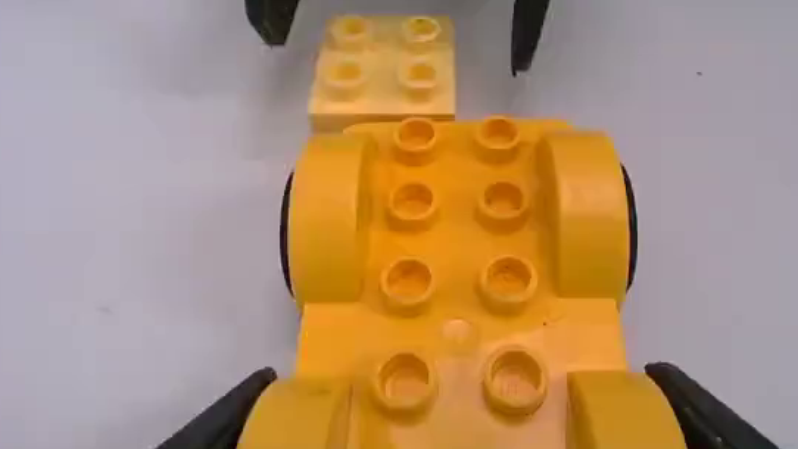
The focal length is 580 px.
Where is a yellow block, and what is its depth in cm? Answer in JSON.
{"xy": [385, 66], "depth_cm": 13.1}
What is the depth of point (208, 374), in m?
0.107
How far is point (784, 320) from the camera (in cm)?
11.9
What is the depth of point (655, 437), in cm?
6.9
